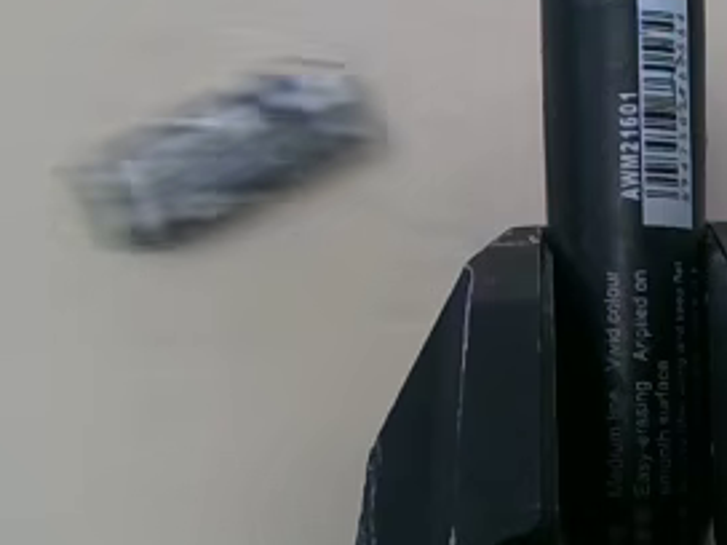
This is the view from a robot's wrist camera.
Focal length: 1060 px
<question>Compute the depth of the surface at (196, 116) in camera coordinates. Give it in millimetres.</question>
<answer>187</answer>
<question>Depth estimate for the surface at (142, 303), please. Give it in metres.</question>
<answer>0.184</answer>
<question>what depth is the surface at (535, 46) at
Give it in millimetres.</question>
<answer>189</answer>
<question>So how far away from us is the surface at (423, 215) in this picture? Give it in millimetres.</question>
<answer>186</answer>
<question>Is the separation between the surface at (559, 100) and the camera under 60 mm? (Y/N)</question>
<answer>N</answer>
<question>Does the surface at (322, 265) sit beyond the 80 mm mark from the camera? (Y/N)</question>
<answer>Y</answer>
